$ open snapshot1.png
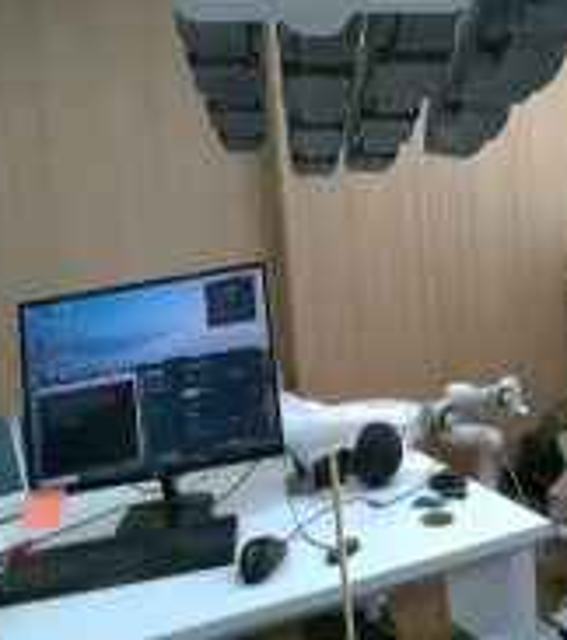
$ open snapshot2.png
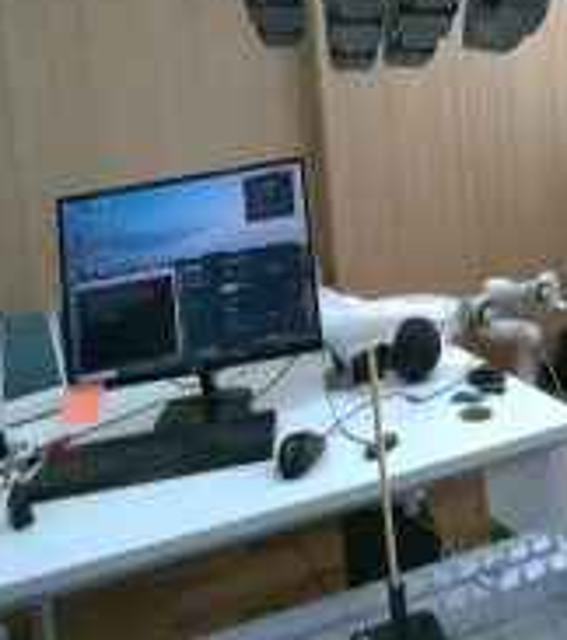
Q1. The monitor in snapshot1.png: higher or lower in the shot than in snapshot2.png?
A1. lower

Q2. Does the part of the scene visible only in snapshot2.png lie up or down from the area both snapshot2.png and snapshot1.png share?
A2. down

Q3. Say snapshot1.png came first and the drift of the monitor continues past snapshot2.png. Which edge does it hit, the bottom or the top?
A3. the top

